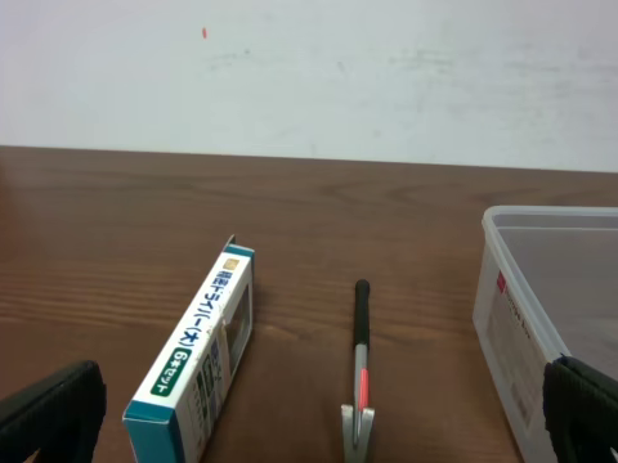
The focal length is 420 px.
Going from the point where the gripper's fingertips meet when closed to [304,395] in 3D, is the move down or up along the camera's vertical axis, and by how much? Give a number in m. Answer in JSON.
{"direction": "down", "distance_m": 0.077}

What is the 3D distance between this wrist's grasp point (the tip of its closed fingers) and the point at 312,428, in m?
0.189

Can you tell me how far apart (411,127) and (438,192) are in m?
0.103

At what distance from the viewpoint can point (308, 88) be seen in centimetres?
55.3

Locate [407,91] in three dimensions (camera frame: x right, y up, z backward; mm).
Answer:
(130, 182, -538)

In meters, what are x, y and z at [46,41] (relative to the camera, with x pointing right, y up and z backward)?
(-0.342, 0.249, -0.569)

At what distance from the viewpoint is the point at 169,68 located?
56.6cm

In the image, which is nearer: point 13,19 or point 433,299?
point 433,299

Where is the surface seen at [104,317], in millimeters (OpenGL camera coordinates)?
(-165, -70, -351)

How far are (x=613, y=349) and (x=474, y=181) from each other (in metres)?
0.293

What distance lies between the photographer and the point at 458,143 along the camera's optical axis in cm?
56.9

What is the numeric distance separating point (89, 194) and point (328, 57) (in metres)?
0.344

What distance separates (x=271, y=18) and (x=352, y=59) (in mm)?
110

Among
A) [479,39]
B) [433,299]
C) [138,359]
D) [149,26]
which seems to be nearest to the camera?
[138,359]

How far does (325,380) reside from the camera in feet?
0.959

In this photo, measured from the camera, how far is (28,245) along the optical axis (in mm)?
443

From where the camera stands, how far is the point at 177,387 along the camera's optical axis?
7.86 inches

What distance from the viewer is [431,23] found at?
1.602 ft

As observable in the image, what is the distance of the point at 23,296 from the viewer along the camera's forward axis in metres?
0.375

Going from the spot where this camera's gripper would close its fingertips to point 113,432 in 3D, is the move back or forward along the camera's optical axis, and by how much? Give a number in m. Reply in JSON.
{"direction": "back", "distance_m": 0.022}

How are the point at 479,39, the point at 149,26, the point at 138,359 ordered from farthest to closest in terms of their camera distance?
the point at 149,26 → the point at 479,39 → the point at 138,359

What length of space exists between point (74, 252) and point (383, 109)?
0.401m

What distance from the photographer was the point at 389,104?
21.70 inches

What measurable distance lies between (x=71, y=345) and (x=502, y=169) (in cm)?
55.3

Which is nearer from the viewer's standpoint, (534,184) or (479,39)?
(479,39)

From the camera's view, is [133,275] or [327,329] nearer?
[327,329]

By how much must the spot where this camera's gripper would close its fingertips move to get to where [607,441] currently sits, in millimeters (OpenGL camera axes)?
(47, -3, 25)
